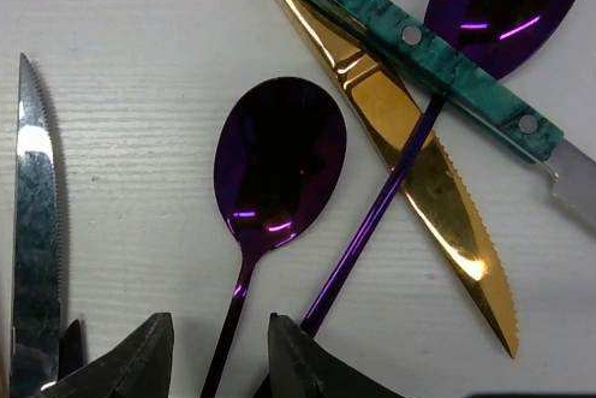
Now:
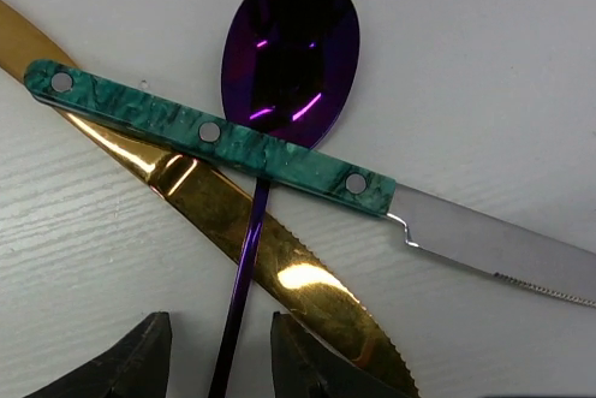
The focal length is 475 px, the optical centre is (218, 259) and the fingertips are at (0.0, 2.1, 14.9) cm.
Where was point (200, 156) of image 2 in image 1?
[392, 59]
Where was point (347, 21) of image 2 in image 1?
out of view
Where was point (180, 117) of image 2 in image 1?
[389, 13]
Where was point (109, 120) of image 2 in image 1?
out of view
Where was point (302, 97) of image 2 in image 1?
[517, 17]
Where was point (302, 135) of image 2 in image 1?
[495, 62]
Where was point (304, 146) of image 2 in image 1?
[492, 75]
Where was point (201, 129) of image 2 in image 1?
[404, 30]
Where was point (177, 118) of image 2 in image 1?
[385, 13]
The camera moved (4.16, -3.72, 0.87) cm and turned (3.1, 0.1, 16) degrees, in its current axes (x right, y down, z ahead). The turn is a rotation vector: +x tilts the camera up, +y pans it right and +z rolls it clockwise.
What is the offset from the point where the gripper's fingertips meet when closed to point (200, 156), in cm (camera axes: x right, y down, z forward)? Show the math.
In image 1: (392, 59)
Lens distortion: small
Corrected for the turn = (392, 59) rotated by (-3.1, -0.1, -16) degrees = (330, 50)
Disparity in x = 330 - 200 = 130 px
Pixels from centre = 330 - 218 = 112 px
Depth = (focal length · move right - pixels from centre · move ahead) / disparity = (475 · 4.16 - 112 · 0.87) / 130 = (1976 - 97.44) / 130 = 1878.56 / 130 = 14.5 cm
Right of the camera = (x - centre x) · depth / focal length = (200 - 218) · 14.5 / 475 = -0.5 cm
Down from the camera = (y - centre y) · depth / focal length = (156 - 259) · 14.5 / 475 = -3.1 cm
From the fingertips = (right, down, depth) - fingertips = (-0.5, -3.1, 14.5) - (0.0, 2.1, 14.9) = (-0.5, -5.2, -0.4) cm
Between the fingers? no
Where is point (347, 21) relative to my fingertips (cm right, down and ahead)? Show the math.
In image 1: out of view, so can't triangulate
Depth ≈ 13.4 cm
Right of the camera = (x - centre x) · depth / focal length = (347 - 218) · 13.4 / 475 = 3.6 cm
Down from the camera = (y - centre y) · depth / focal length = (21 - 259) · 13.4 / 475 = -6.7 cm
From the fingertips = (right, down, depth) - fingertips = (3.6, -6.7, 13.4) - (0.0, 2.1, 14.9) = (3.6, -8.8, -1.5) cm
Between the fingers? no
